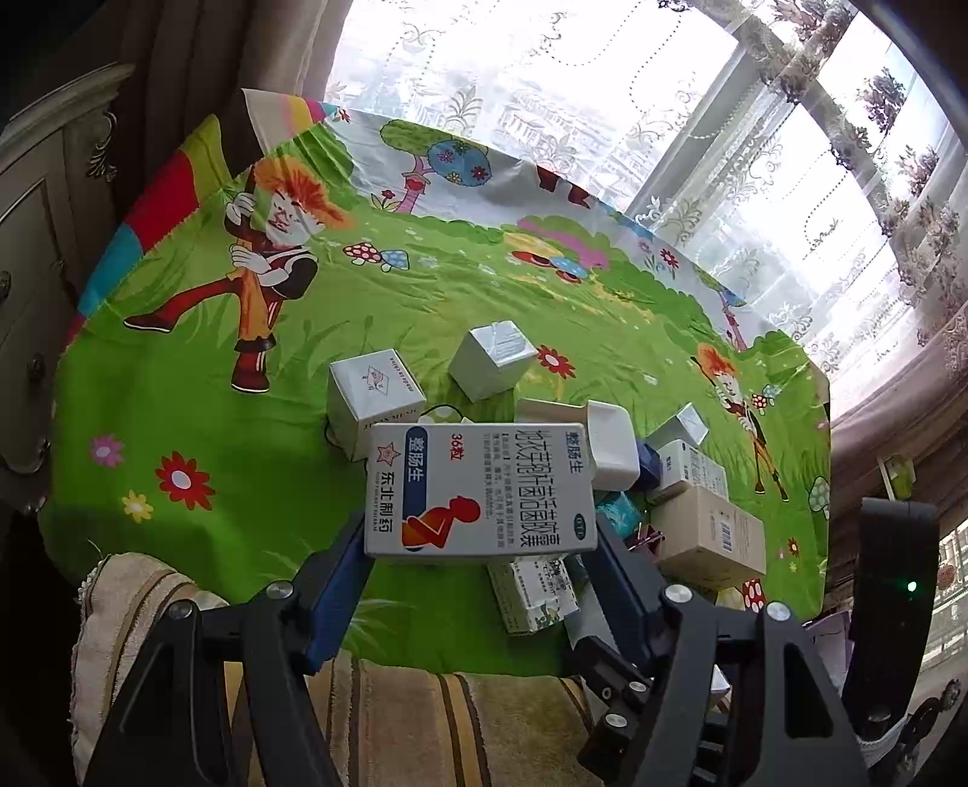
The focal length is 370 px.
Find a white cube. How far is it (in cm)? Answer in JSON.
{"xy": [495, 353], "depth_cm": 23.6}
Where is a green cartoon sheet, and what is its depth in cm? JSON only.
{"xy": [368, 233], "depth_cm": 33.6}
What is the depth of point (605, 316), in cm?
41.1
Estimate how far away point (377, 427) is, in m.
0.110
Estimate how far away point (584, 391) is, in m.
0.317
